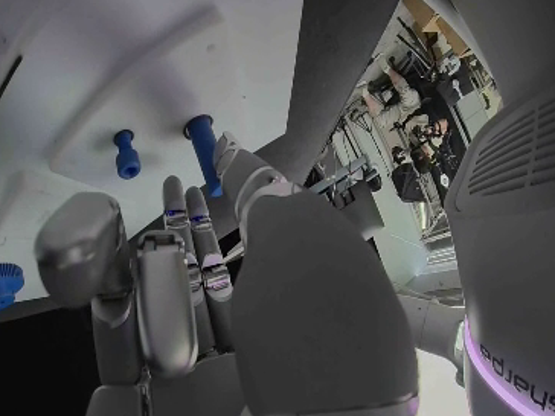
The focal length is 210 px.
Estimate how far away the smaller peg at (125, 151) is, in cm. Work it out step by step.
Physical span ~ 2.2 cm
Opposite edges: (121, 132), (131, 178)
Span in the image = sqrt((131 - 121)**2 + (178 - 132)**2) = 47 px
Depth = focal length * physical span / span in the image = 210 * 2.2 / 47 = 9.8 cm
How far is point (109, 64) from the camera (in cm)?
6.4
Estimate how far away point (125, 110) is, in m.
0.086
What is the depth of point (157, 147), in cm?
12.6
